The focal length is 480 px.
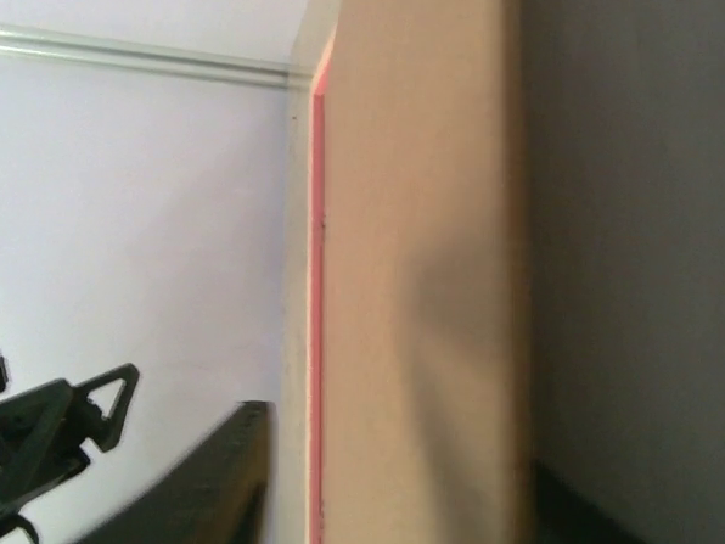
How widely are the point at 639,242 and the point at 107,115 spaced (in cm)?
70.7

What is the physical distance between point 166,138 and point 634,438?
68.8 centimetres

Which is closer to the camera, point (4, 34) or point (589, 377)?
point (589, 377)

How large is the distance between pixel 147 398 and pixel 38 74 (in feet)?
1.508

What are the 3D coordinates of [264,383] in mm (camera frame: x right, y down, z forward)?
(-146, 166, 709)

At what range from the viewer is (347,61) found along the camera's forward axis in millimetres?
297

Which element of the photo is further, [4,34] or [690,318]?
[4,34]

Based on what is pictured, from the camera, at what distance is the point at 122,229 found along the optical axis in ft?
2.135

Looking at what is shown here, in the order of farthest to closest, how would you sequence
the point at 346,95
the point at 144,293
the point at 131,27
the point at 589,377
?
the point at 144,293 > the point at 131,27 > the point at 346,95 > the point at 589,377

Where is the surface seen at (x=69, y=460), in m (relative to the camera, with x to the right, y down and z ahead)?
(-0.237, 0.153, 0.382)

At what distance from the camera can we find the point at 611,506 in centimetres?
10.7

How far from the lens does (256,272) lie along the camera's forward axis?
2.296ft

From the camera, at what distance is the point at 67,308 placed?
63.6 cm

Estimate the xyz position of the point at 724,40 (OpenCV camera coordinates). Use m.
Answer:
(0.065, -0.042, 0.085)

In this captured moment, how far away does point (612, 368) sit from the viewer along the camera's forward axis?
108mm

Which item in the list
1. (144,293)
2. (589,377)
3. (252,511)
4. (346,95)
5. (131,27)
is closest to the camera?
(252,511)

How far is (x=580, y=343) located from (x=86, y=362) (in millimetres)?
689

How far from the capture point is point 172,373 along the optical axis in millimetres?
675

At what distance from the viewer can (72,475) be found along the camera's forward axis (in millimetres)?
377

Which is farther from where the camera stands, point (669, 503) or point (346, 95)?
point (346, 95)

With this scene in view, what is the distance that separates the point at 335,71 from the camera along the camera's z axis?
0.330m

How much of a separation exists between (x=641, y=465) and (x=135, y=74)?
733 millimetres

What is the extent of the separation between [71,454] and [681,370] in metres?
0.456
